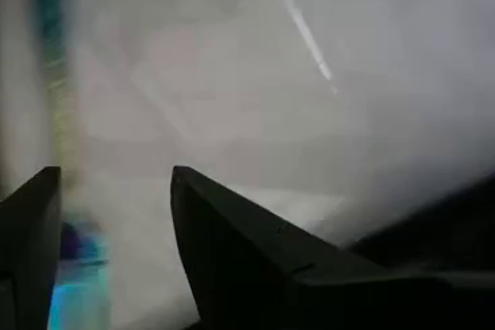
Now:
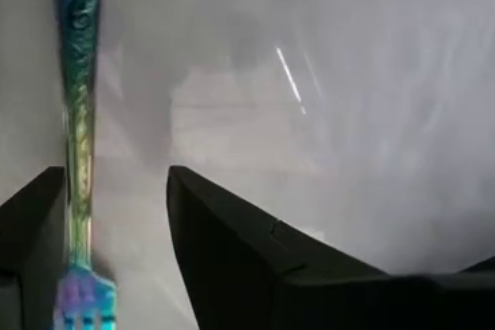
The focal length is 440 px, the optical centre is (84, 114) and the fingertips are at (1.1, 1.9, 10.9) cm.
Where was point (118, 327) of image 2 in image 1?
[111, 270]
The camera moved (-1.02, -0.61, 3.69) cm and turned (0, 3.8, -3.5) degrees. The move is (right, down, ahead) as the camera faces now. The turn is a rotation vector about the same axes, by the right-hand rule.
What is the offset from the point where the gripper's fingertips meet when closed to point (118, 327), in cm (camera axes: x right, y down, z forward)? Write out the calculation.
In image 1: (111, 270)
Lens distortion: small
Corrected for the turn = (111, 270) rotated by (0, -3.8, 3.5) degrees = (72, 270)
Parallax in y = 270 - 327 = -57 px
Pixels from centre = 270 - 114 = 156 px
Depth = (focal length * move down - pixels from centre * move ahead) / parallax = (440 * (-0.61) - 156 * 3.69) / (-57) = (-268.4 - 575.64) / (-57) = -844.04 / (-57) = 14.8 cm
Right of the camera = (x - centre x) * depth / focal length = (118 - 84) * 14.8 / 440 = 1.1 cm
Down from the camera = (y - centre y) * depth / focal length = (327 - 114) * 14.8 / 440 = 7.2 cm
Offset = (right, down, depth) - fingertips = (1.1, 7.2, 14.8) - (1.1, 1.9, 10.9) = (0.0, 5.3, 3.9) cm
Is that point where the fingertips would close? no
